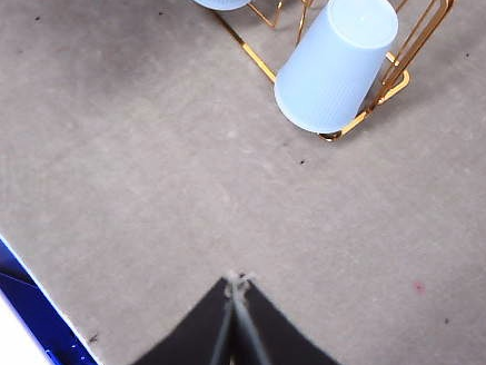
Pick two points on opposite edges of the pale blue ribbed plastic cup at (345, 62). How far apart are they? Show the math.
Real span ~ 6.6 cm
Edges: (301, 40), (374, 78)
Apparent span = sqrt((374 - 301)**2 + (78 - 40)**2) = 82 px
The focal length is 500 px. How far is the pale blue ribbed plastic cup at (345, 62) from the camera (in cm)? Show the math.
Depth = focal length * real span / apparent span = 500 * 6.6 / 82 = 40.2 cm
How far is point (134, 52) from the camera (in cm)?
50.4
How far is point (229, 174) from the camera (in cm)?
47.6
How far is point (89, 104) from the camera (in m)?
0.48
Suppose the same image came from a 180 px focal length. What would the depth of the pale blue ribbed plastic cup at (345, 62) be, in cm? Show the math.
Depth = focal length * real span / apparent span = 180 * 6.6 / 82 = 14.5 cm
